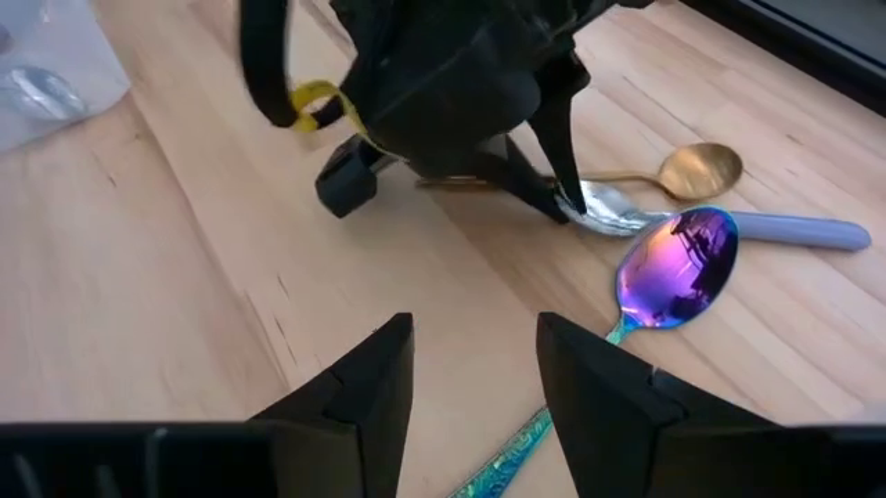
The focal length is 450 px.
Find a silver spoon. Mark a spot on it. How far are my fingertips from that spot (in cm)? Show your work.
Where the fingertips would meet: at (483, 327), depth ≈ 10.9 cm
Silver spoon: at (38, 91), depth ≈ 25.8 cm
Forward = object depth - fingertip depth = 25.8 - 10.9 = 14.9 cm
Right of the fingertips ≈ -24.5 cm
Down from the fingertips ≈ -11.1 cm
Distance = √(forward² + right² + down²) = √(14.9² + (-24.5)² + (-11.1)²) = 30.7 cm
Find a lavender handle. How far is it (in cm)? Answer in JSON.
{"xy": [817, 233], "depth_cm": 23.3}
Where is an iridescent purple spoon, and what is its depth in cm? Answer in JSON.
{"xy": [679, 263], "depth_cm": 20.7}
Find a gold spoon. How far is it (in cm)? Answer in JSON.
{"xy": [699, 172], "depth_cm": 26.5}
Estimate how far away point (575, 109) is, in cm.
29.5
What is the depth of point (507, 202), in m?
0.254
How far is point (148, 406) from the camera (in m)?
0.194
